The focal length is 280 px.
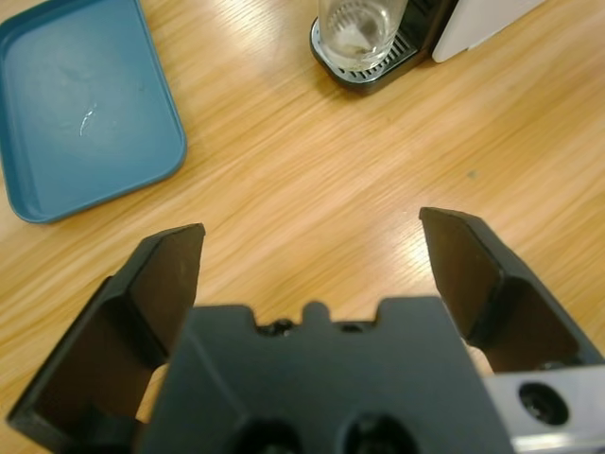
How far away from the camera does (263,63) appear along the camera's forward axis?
27.6 centimetres

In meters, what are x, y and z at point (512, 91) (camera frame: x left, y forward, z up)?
(-0.199, 0.271, 0.150)

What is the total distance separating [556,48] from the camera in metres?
0.277

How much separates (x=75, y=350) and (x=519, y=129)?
35.1cm

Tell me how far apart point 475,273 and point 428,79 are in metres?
0.264

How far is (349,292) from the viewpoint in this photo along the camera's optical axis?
246 millimetres

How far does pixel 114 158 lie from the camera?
0.261 m

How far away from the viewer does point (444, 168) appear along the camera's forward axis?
26.0cm

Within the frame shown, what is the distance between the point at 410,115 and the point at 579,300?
0.736 feet

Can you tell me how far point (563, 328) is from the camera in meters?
0.060

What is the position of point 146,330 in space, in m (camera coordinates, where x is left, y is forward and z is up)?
(0.046, 0.078, -0.024)

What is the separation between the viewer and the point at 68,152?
0.861ft

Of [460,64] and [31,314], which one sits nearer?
[31,314]

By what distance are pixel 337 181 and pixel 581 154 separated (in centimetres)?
23.5

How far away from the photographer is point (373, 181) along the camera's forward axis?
0.851ft

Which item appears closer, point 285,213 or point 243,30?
point 285,213

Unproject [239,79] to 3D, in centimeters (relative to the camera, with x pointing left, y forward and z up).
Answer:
(6.8, 27.4, 16.2)

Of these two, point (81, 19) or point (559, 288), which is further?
point (81, 19)

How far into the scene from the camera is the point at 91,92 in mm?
271

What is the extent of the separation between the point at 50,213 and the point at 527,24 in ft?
1.664

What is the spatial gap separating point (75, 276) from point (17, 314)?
6.3 cm
